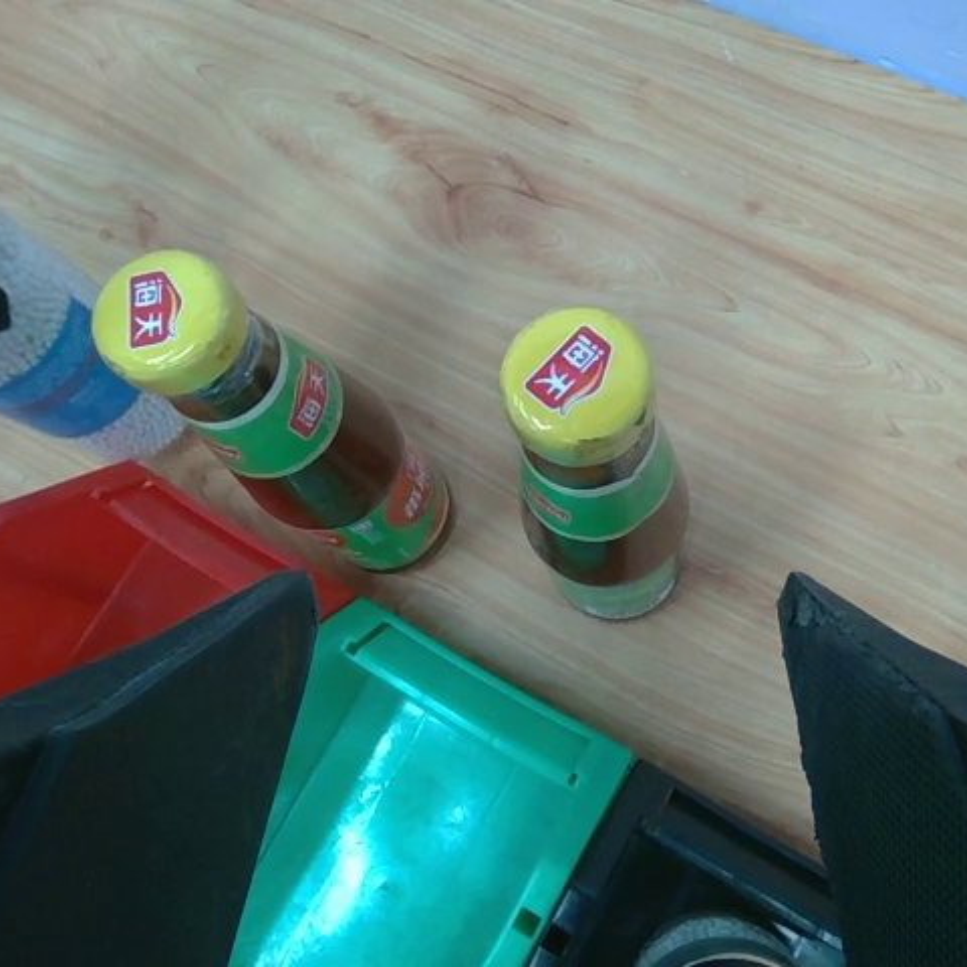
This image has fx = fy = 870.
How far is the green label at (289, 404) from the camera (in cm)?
23.7
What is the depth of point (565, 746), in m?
0.301
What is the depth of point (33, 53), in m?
0.476
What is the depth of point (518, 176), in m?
0.420
